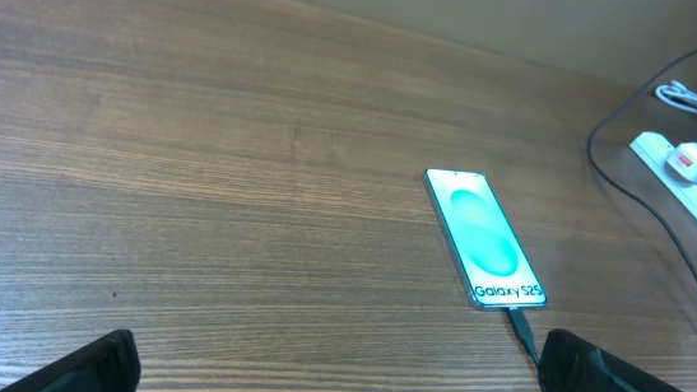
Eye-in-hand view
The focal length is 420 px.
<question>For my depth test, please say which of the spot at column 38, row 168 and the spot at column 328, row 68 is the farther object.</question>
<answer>the spot at column 328, row 68</answer>
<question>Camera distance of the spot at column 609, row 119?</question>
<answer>around 64.4 cm</answer>
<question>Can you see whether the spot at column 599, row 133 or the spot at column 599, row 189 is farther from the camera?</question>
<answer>the spot at column 599, row 133</answer>
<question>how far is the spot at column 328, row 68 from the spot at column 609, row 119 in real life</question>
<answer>around 46.0 cm</answer>
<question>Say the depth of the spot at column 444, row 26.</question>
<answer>around 64.1 cm</answer>
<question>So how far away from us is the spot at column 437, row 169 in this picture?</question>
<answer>around 41.6 cm</answer>
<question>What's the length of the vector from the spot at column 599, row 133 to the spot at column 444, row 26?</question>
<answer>around 27.8 cm</answer>
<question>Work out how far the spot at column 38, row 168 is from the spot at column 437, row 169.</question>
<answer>around 33.0 cm</answer>
